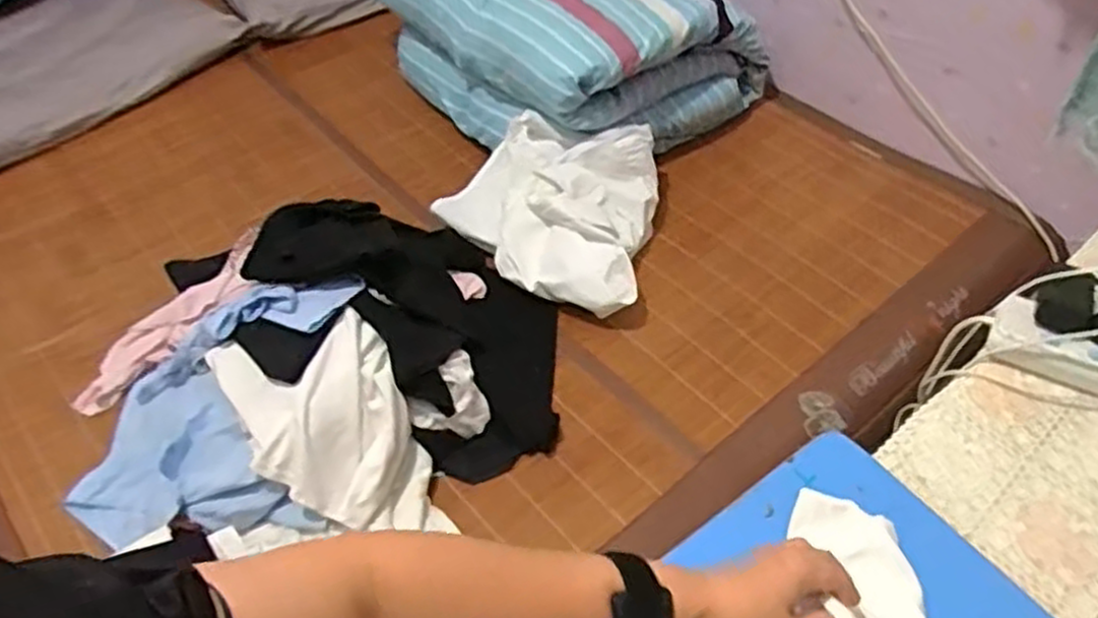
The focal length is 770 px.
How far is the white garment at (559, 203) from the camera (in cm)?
125.8
